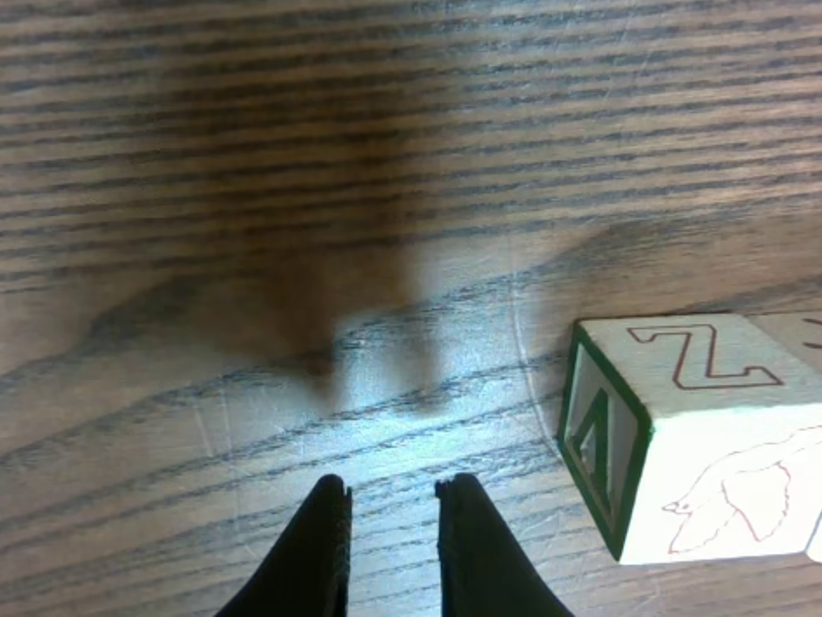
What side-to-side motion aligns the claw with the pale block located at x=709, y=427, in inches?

Probably 1.8 inches right.

